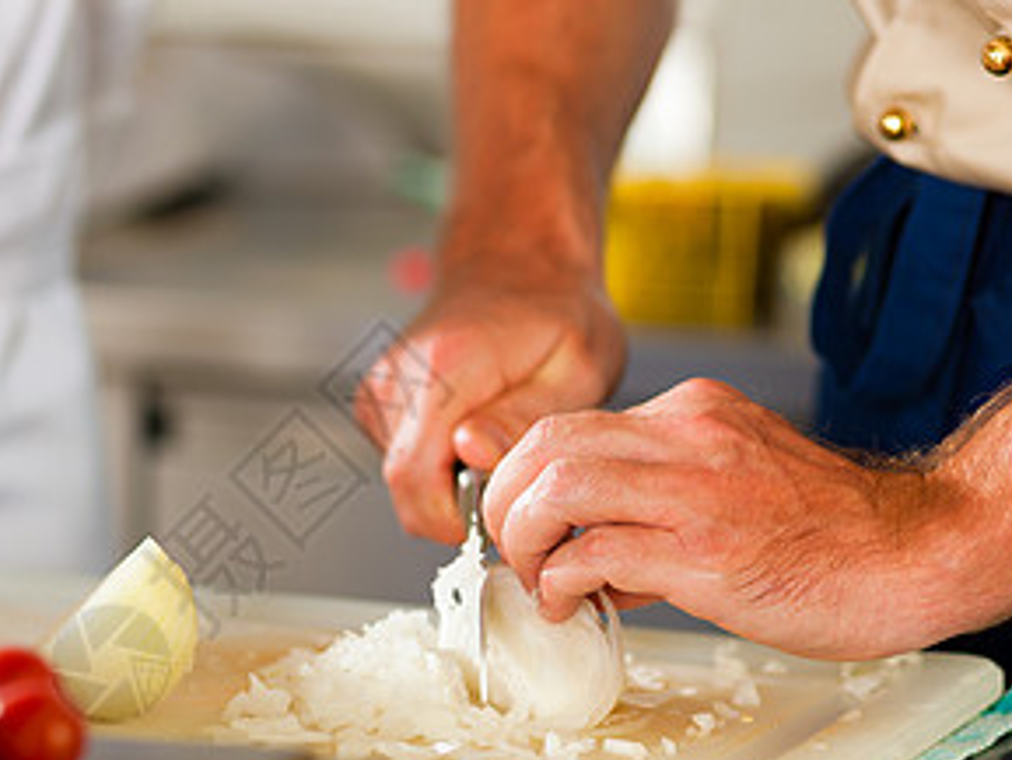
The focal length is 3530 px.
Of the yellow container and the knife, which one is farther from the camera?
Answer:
The yellow container sits farther back.
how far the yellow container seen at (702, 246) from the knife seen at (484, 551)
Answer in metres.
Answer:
~0.87 m
